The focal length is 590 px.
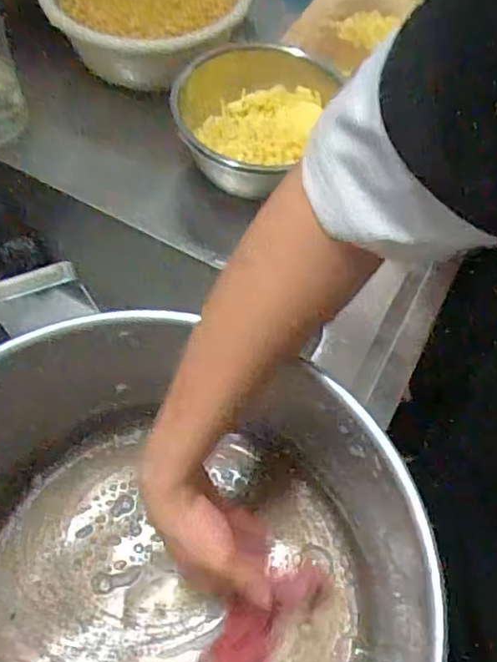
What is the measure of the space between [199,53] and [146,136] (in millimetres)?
124

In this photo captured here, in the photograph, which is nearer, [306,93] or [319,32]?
[306,93]

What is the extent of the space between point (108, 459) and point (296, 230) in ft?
1.13

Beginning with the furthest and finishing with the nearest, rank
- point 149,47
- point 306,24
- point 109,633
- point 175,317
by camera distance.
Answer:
1. point 306,24
2. point 149,47
3. point 109,633
4. point 175,317

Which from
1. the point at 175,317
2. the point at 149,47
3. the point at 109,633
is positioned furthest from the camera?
the point at 149,47

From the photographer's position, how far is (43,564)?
512 mm

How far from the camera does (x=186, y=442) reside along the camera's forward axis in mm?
387

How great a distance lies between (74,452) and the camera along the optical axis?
0.56 m

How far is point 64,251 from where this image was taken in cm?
85.7

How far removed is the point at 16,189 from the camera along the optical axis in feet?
2.54

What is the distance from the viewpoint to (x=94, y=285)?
893 mm

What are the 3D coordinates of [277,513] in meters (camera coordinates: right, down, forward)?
(0.027, 0.168, 0.532)

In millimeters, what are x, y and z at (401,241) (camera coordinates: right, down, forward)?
(76, -44, 299)

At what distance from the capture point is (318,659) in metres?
0.47

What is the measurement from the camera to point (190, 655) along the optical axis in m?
0.47

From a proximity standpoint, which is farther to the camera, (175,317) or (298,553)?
(298,553)

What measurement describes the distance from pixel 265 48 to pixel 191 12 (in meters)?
0.14

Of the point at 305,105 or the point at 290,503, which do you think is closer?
the point at 290,503

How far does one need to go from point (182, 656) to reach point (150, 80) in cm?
67.4

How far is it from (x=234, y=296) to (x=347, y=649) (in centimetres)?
32.3

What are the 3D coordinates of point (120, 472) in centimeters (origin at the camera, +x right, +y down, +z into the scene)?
(-12.3, 13.7, 55.5)

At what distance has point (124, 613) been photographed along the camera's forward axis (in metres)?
0.49

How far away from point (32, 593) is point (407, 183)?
1.497 ft
